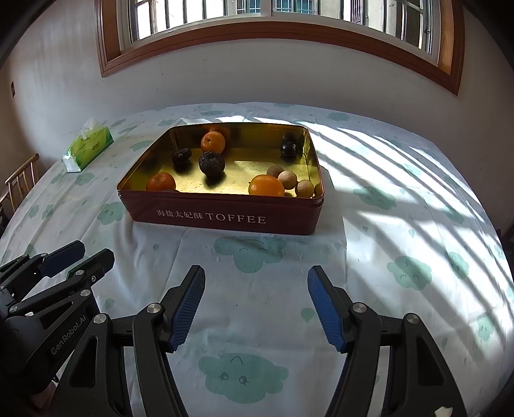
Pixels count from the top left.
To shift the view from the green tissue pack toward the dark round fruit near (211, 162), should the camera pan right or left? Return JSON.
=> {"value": "right"}
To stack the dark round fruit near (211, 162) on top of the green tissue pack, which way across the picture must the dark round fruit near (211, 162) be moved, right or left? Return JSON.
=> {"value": "left"}
